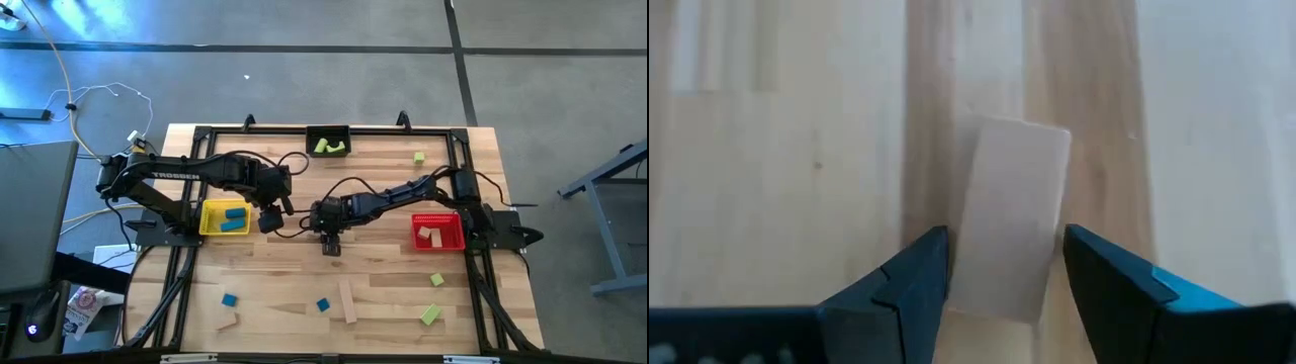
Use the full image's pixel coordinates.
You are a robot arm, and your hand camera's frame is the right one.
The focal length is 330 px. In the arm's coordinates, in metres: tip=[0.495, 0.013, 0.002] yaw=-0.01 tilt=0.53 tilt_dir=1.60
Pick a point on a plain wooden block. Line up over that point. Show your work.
Plain wooden block: pixel (1010, 218)
Going straight down, the gripper lands at: (1012, 238)
Offset right in the image ≈ 0.000 m
Offset up in the image ≈ 0.007 m
Image right, in the arm's axes = (cos(yaw), sin(yaw)) = (cos(-0.01), sin(-0.01)) = (1.000, -0.010)
Image up, in the arm's axes = (-sin(yaw), cos(yaw)) = (0.010, 1.000)
Move = offset right × image right + offset up × image up = 0.000 × (1.000, -0.010) + 0.007 × (0.010, 1.000) = (0.000, 0.007) m
Target = tip + move = (0.495, 0.013) + (0.000, 0.007) = (0.495, 0.020) m
Length of the move = √(0.000² + 0.007²) = 0.007 m
Lined up before moving (within 0.02 m)? 0.007 < 0.02, so yes
